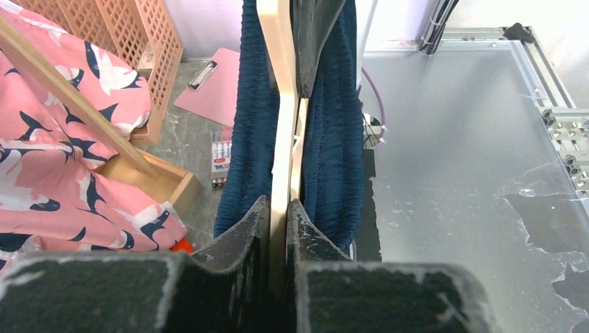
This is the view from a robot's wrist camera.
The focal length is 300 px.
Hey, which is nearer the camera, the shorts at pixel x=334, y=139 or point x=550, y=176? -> The shorts at pixel x=334, y=139, by the look of it.
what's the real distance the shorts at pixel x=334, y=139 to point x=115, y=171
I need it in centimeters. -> 58.9 centimeters or so.
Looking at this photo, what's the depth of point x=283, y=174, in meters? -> It's roughly 0.132 meters from the lens.
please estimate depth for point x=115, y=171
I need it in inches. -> The camera is 24.4 inches from point x=115, y=171.
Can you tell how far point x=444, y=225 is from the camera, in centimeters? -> About 54.6 centimeters.
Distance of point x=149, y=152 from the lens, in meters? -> It's about 0.657 meters away.
